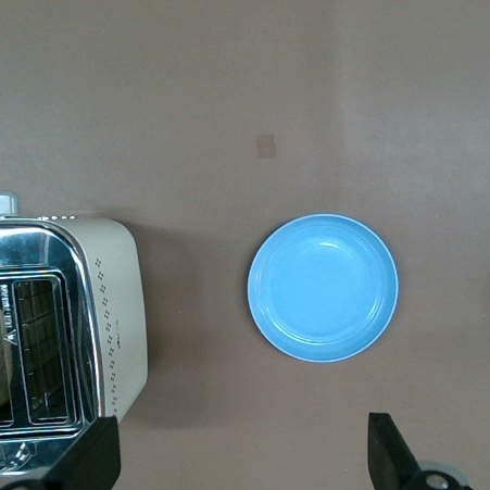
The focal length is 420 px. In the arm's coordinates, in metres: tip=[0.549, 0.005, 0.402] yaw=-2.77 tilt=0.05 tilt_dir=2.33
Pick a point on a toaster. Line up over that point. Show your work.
Toaster: at (60, 274)
Spot straight below the gripper: (259, 272)
Error right in the image ≈ -0.181 m
Error up in the image ≈ 0.026 m
Image right, in the arm's axes = (cos(yaw), sin(yaw)) = (cos(-2.77), sin(-2.77)) = (-0.932, -0.363)
Image up, in the arm's axes = (-sin(yaw), cos(yaw)) = (0.363, -0.932)
Move = error right × image right + error up × image up = -0.181 × (-0.932, -0.363) + 0.026 × (0.363, -0.932) = (0.178, 0.041) m
Target = tip + move = (0.549, 0.005) + (0.178, 0.041) = (0.727, 0.046) m
Length of the move = √(0.178² + 0.041²) = 0.183 m
Lined up before the move (within 0.02 m)? 0.183 ≥ 0.02, so no
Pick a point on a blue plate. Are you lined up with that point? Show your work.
Blue plate: at (324, 274)
Spot straight below the gripper: (259, 272)
Error right in the image ≈ 0.087 m
Error up in the image ≈ -0.006 m
Image right, in the arm's axes = (cos(yaw), sin(yaw)) = (cos(-2.77), sin(-2.77)) = (-0.932, -0.363)
Image up, in the arm's axes = (-sin(yaw), cos(yaw)) = (0.363, -0.932)
Move = error right × image right + error up × image up = 0.087 × (-0.932, -0.363) + (-0.006) × (0.363, -0.932) = (-0.083, -0.026) m
Target = tip + move = (0.549, 0.005) + (-0.083, -0.026) = (0.466, -0.021) m
Length of the move = √((-0.083)² + (-0.026)²) = 0.087 m
Lined up (within 0.02 m)? 0.087 ≥ 0.02, so no
